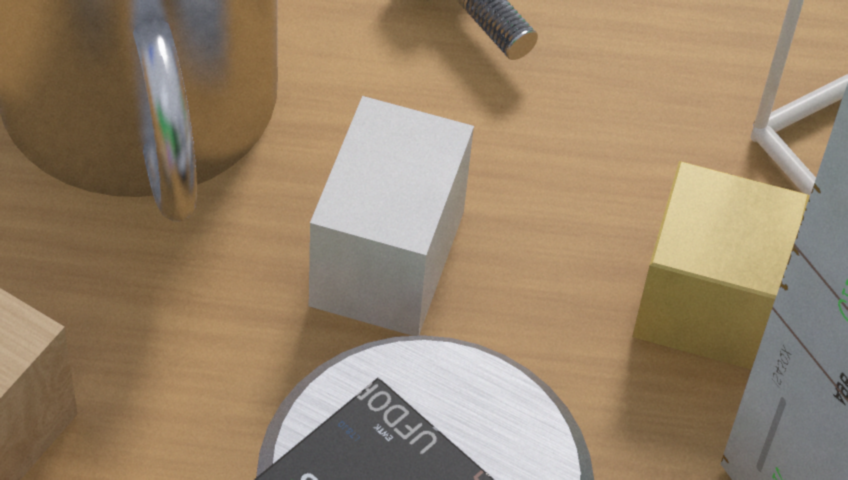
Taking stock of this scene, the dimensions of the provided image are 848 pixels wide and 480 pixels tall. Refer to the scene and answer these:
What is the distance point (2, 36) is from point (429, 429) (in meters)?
0.249

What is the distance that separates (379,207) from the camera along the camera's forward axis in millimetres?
581

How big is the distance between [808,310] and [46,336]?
190mm

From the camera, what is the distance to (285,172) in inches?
25.05

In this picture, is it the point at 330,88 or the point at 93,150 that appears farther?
the point at 330,88

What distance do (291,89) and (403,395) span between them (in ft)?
0.447

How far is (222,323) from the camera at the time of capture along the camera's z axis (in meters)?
0.605

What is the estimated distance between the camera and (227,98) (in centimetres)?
61.0

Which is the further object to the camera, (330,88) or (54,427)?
(330,88)

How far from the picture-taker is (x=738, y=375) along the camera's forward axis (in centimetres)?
60.4

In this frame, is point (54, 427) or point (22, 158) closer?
point (54, 427)

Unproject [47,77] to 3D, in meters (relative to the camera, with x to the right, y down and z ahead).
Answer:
(-0.103, -0.044, 0.591)

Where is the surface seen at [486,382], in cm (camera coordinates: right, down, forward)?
(1.6, 3.7, 55.7)

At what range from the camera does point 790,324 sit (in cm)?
51.8

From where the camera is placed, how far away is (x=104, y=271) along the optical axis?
613 millimetres

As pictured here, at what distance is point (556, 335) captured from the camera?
0.608 m

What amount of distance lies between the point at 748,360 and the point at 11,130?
0.729 feet
